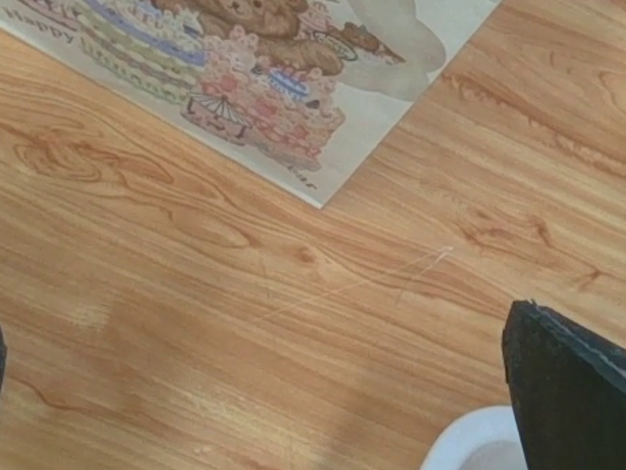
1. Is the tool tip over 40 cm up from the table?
No
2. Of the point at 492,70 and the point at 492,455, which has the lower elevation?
The point at 492,70
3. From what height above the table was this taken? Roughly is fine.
45 cm
